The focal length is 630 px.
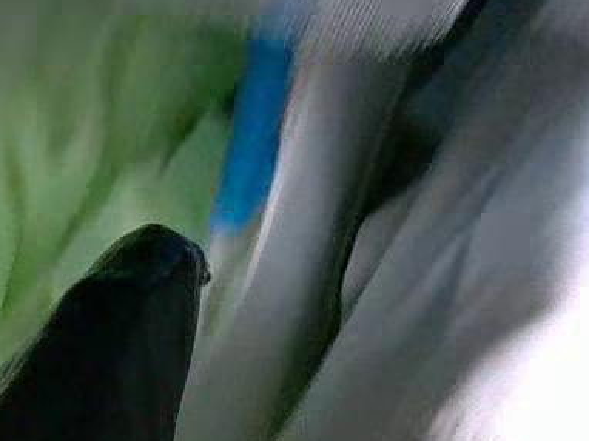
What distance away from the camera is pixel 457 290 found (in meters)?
0.085

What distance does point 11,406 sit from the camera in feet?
0.202

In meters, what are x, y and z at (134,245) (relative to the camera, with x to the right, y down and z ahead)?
(-0.022, 0.004, 0.090)

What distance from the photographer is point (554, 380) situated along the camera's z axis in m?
0.072

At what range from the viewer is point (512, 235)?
0.082 meters

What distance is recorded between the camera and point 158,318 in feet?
0.263

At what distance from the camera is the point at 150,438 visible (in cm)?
7.9

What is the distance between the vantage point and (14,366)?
67 millimetres

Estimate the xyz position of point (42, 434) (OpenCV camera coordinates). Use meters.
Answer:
(-0.024, 0.020, 0.060)

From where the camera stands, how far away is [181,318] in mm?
91

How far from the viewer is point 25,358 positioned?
67 mm
